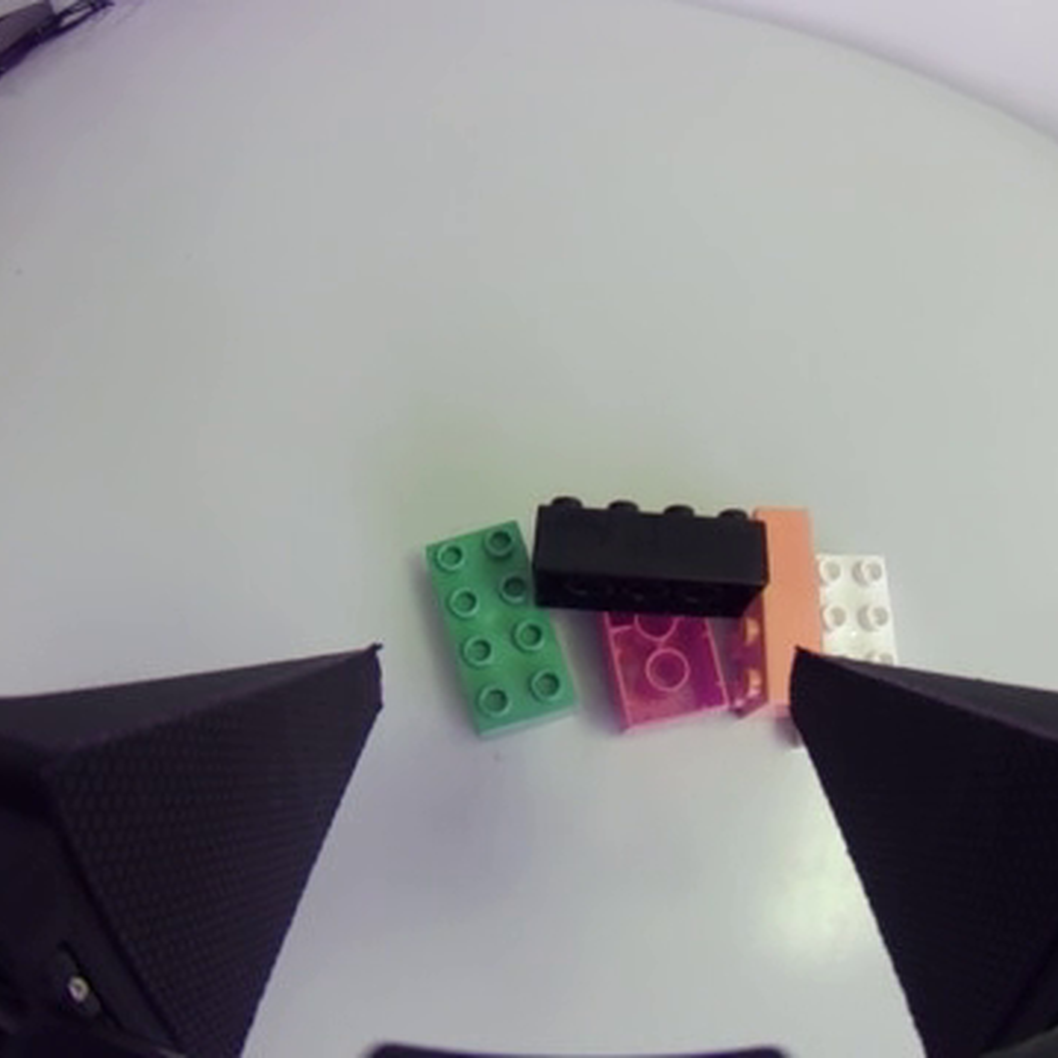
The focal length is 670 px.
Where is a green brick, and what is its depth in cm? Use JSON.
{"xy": [498, 624], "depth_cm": 20.0}
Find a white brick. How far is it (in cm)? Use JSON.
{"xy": [862, 601], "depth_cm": 21.1}
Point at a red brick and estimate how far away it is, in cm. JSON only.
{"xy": [671, 668], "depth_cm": 19.7}
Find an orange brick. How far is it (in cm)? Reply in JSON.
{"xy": [789, 592], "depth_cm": 19.8}
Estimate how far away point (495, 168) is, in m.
0.33
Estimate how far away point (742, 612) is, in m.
0.20
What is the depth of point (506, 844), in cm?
18.6
